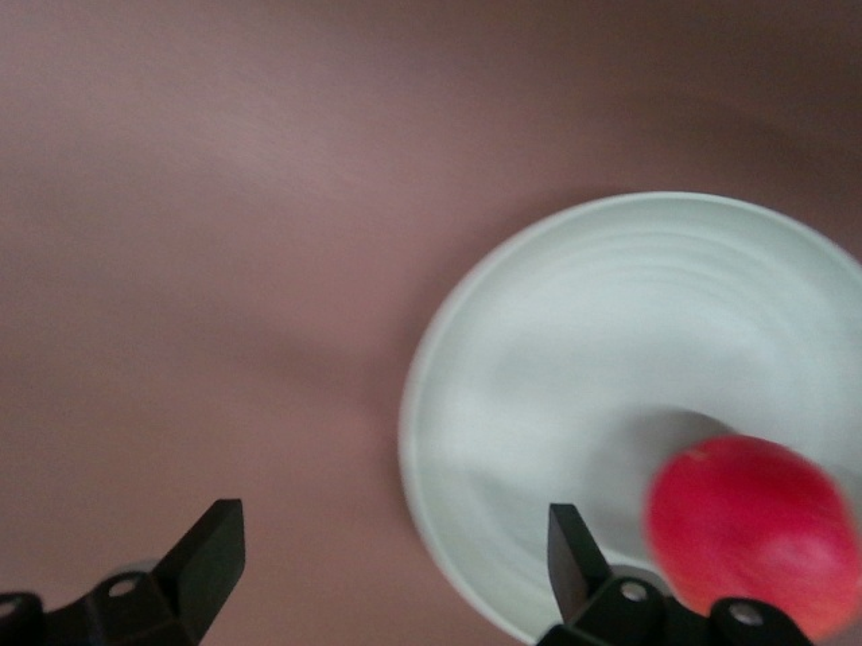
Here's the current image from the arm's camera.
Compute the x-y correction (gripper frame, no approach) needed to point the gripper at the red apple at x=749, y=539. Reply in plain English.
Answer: Translate 13.3 cm to the right and 2.7 cm down.
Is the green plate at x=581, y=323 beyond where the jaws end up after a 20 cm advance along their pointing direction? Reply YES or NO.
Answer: NO
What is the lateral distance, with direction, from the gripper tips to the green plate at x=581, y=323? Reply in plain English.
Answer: 8.3 cm to the right or so.
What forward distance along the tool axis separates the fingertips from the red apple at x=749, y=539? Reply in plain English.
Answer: 3.1 cm in the pointing direction.
